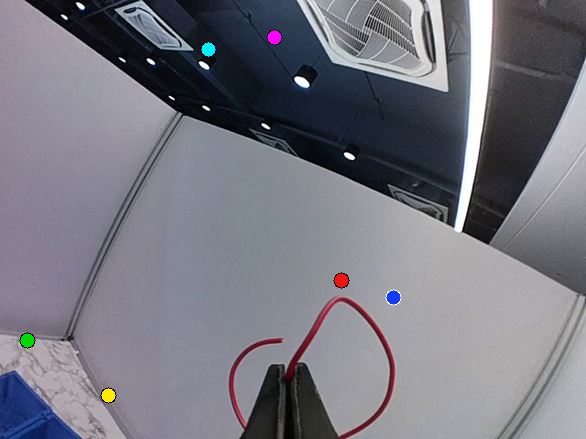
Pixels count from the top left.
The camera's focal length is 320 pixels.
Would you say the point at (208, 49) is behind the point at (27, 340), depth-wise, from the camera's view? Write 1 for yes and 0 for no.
1
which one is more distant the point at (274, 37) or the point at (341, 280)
the point at (274, 37)
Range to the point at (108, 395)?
roughly 0.81 meters
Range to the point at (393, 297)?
roughly 0.56 meters
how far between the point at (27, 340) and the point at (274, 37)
roughly 3.81 meters
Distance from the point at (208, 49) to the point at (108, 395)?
roughly 4.14 meters
